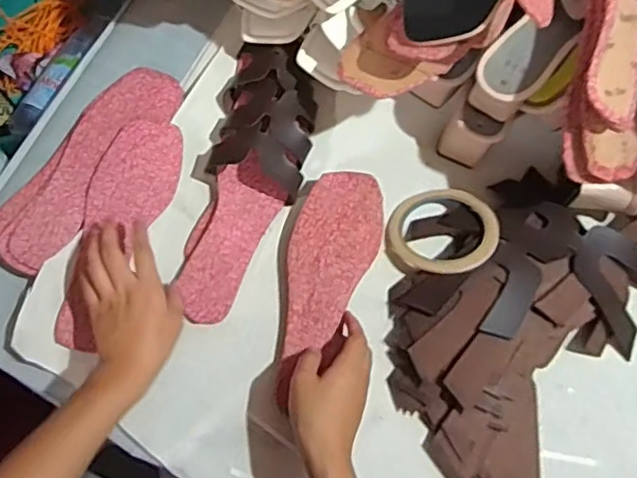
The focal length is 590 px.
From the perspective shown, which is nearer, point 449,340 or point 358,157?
point 449,340

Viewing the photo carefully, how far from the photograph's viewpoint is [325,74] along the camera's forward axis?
625 millimetres

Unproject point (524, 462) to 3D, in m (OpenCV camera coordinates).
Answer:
(0.176, 0.194, 0.615)

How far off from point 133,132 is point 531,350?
0.435m

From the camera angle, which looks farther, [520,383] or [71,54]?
[71,54]

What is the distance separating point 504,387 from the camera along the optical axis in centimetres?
59.1

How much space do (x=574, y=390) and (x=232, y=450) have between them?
12.89 inches

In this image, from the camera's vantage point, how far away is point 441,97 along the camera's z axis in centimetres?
69.1

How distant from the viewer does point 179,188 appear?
61.4cm

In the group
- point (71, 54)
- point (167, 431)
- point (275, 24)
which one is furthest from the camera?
point (71, 54)

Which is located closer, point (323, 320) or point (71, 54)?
point (323, 320)

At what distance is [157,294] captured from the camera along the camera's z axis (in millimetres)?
526

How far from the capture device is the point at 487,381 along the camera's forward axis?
58.6cm

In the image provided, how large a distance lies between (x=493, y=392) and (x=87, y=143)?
459 millimetres

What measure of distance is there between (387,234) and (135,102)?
12.01 inches

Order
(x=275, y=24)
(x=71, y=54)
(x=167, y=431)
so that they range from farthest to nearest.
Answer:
(x=71, y=54) > (x=275, y=24) > (x=167, y=431)

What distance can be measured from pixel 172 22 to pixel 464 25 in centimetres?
35.9

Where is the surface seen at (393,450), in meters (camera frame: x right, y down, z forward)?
(0.061, 0.188, 0.599)

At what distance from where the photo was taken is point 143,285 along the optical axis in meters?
0.524

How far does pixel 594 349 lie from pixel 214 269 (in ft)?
1.220

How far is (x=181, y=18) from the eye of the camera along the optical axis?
688 mm

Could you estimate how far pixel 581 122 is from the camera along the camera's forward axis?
54.9cm

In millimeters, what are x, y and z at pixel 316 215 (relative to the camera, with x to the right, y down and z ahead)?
(-4, -26, 621)
